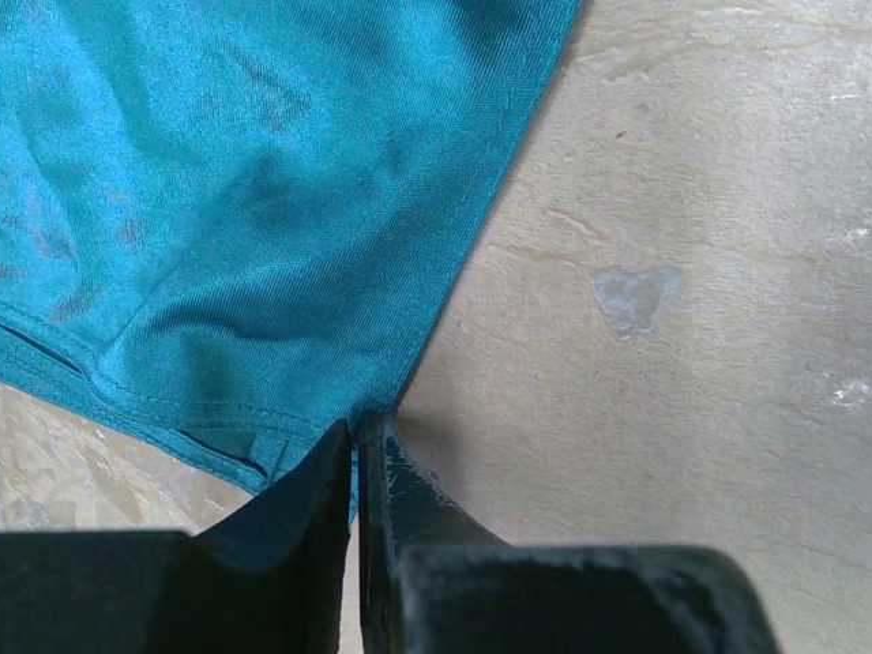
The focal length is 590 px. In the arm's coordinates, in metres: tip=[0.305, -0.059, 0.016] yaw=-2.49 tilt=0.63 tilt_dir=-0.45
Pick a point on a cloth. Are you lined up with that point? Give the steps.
Cloth: at (151, 194)
Spot straight below the gripper: (372, 422)
Error right in the image ≈ -0.058 m
Error up in the image ≈ 0.058 m
Image right, in the arm's axes = (cos(yaw), sin(yaw)) = (cos(-2.49), sin(-2.49)) = (-0.795, -0.606)
Image up, in the arm's axes = (-sin(yaw), cos(yaw)) = (0.606, -0.795)
Move = error right × image right + error up × image up = -0.058 × (-0.795, -0.606) + 0.058 × (0.606, -0.795) = (0.081, -0.011) m
Target = tip + move = (0.305, -0.059) + (0.081, -0.011) = (0.386, -0.070) m
Length of the move = √(0.081² + (-0.011)²) = 0.082 m
Lined up (within 0.02 m)? 0.082 ≥ 0.02, so no
